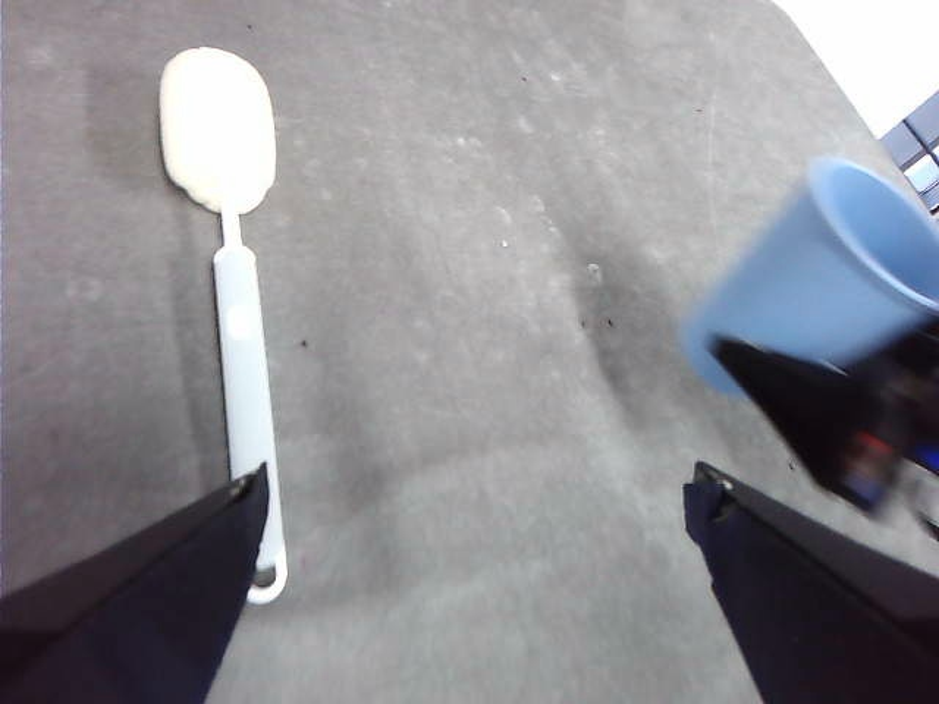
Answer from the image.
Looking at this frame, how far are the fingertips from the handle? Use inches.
Roughly 7.2 in

